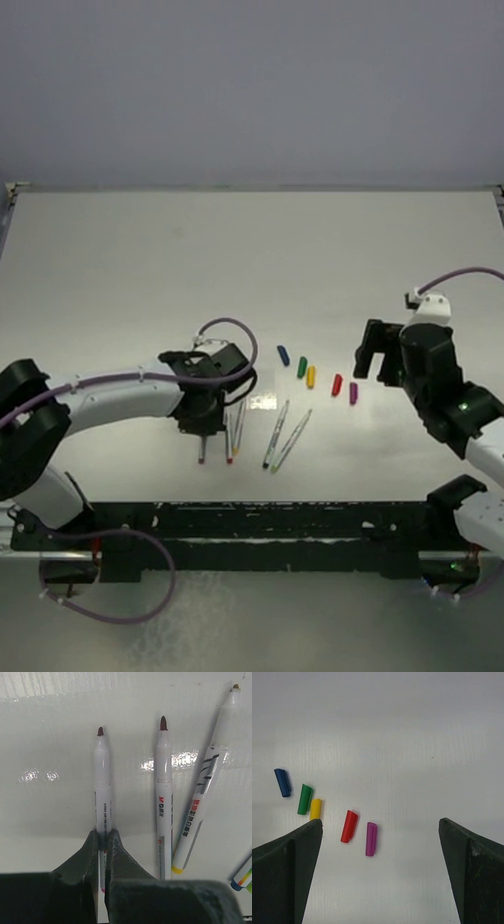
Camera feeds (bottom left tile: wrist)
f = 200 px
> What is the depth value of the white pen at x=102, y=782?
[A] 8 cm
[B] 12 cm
[B] 12 cm
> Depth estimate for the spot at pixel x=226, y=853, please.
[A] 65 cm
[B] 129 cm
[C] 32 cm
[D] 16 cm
[D] 16 cm
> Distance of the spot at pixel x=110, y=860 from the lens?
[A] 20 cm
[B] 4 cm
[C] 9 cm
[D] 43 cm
[C] 9 cm
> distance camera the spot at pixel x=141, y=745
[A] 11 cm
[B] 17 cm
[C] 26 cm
[A] 11 cm
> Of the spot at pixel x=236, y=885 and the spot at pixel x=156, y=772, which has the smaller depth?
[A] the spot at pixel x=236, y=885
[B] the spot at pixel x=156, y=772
[B] the spot at pixel x=156, y=772
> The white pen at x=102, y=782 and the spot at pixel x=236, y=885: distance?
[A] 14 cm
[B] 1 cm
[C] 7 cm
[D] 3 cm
[A] 14 cm
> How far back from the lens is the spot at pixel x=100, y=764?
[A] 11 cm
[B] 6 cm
[A] 11 cm
